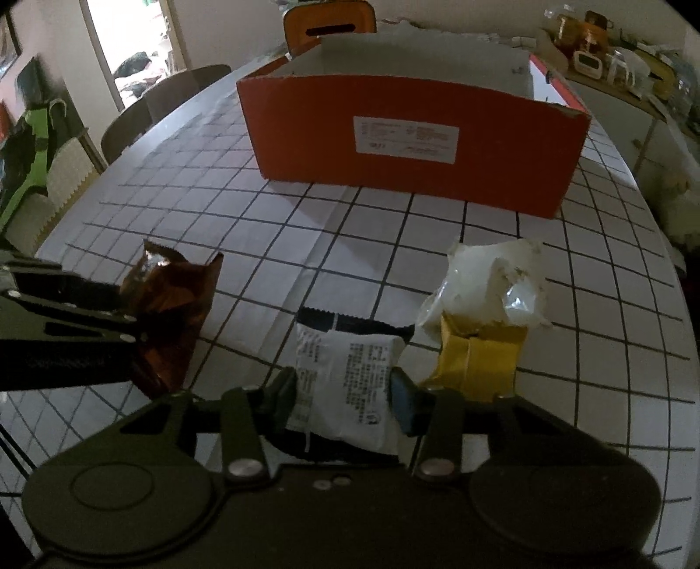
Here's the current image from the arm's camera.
- the bench seen at (613, 272) → point (561, 92) length: 15.9 cm
- extra camera distance point (574, 73) compared to point (533, 156): 27.9 cm
- point-to-point distance point (504, 123)–point (207, 346): 25.4 cm
- the bench seen at (613, 272) camera range: 20.2 cm
- depth at point (507, 212): 24.8 cm
- point (504, 123) distance from viewpoint: 18.3 cm
